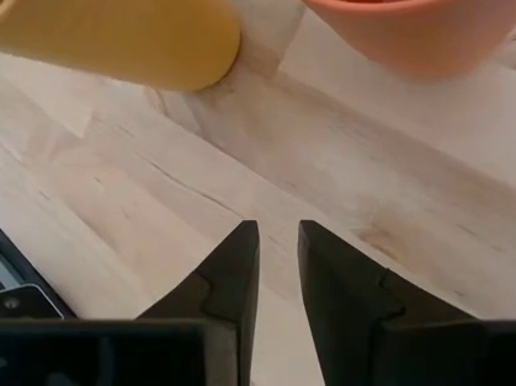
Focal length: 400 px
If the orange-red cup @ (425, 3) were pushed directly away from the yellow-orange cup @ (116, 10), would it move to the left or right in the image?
right
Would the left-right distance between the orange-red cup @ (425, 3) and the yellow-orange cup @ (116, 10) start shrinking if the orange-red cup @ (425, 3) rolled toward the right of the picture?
no
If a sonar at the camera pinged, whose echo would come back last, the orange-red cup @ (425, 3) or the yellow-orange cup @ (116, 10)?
the yellow-orange cup
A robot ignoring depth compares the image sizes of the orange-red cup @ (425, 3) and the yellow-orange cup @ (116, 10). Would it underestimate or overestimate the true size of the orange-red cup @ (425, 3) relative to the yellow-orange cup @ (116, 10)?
overestimate
